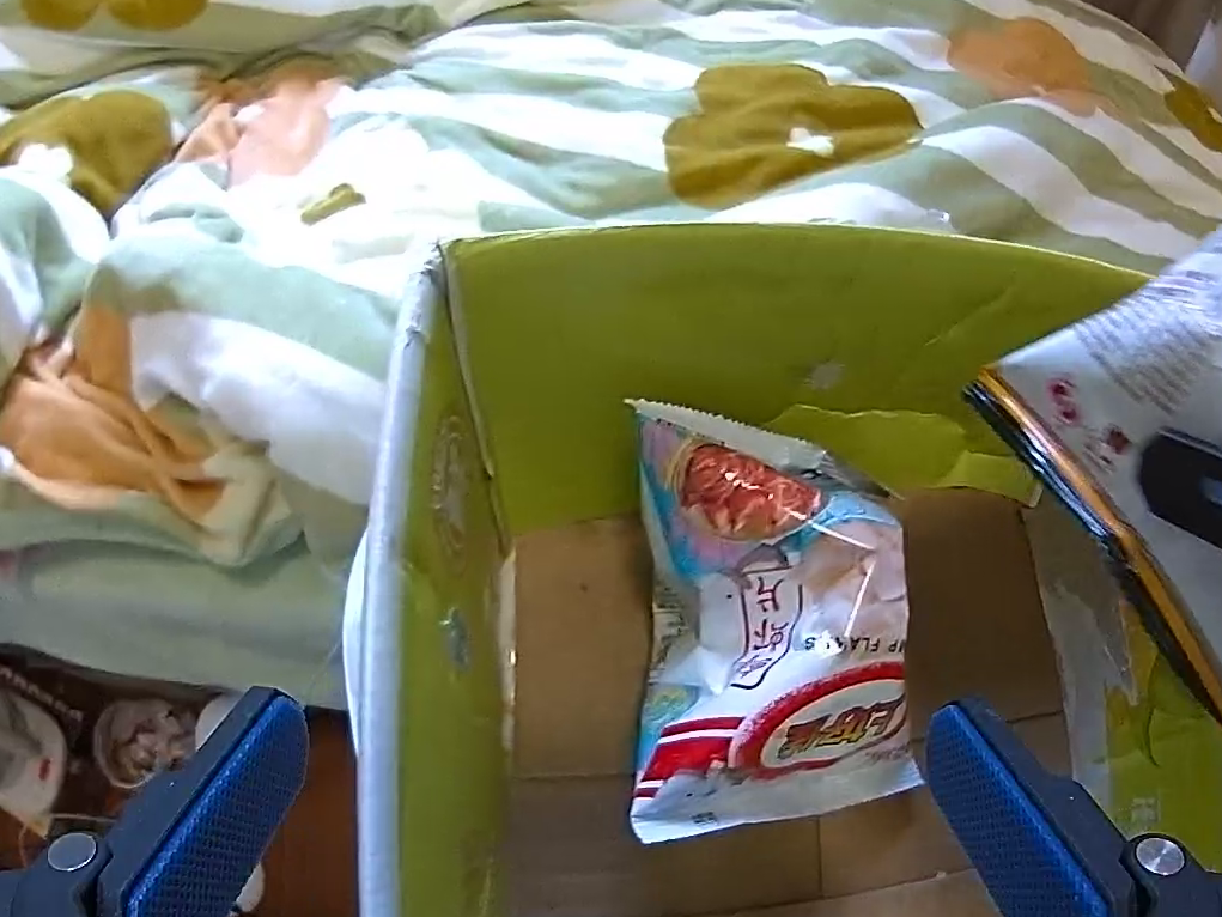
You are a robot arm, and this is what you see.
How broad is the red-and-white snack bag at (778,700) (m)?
The red-and-white snack bag at (778,700): about 0.073m.
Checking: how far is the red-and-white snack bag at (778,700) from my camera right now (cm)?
Depth: 18.2cm.
